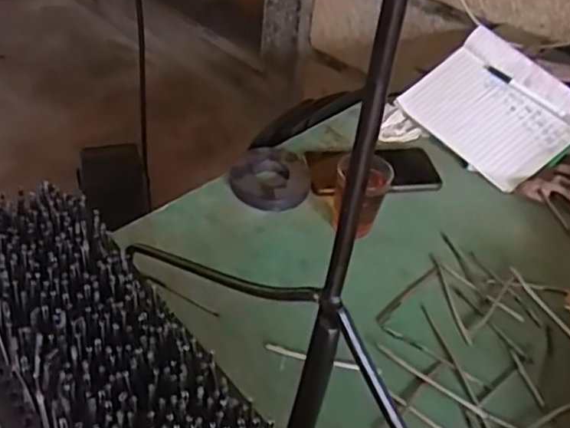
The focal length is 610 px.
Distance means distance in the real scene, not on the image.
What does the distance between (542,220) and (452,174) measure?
0.116m

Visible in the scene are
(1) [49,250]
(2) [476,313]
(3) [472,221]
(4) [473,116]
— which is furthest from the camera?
(4) [473,116]

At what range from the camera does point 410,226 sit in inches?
28.09

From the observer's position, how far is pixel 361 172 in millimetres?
279

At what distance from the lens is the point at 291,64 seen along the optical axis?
1630 millimetres

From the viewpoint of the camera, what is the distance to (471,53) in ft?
2.866

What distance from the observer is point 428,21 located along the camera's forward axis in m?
1.269

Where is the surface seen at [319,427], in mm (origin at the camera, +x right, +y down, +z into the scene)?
(27, 174, 522)

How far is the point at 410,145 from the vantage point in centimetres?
83.4

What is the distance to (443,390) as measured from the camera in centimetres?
57.4

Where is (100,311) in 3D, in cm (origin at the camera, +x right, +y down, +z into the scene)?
(-13.3, 7.0, 43.6)

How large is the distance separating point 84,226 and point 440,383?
0.345 meters

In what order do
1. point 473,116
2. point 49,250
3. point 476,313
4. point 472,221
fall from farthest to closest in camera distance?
point 473,116
point 472,221
point 476,313
point 49,250

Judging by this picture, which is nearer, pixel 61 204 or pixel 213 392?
pixel 213 392

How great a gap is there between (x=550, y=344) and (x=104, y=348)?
43.6cm

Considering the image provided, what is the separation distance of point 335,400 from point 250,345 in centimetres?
9.6

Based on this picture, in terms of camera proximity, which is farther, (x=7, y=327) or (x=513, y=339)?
(x=513, y=339)

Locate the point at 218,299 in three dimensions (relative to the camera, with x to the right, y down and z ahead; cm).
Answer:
(-6.6, 8.4, 60.9)

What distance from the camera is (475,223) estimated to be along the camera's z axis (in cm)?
73.5

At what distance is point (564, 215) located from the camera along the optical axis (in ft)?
2.504

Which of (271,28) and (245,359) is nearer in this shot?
(245,359)

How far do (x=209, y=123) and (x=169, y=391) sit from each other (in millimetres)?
1423

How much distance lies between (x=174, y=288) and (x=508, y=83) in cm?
54.5
